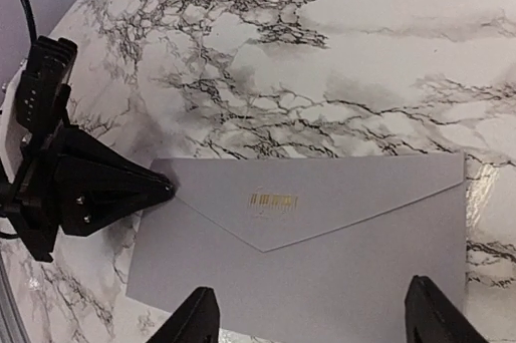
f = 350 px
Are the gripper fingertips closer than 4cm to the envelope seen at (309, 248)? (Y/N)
N
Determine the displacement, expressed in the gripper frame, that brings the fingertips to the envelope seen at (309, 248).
right: 0.3cm, down: 5.4cm, forward: 7.6cm
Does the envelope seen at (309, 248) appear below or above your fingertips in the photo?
above
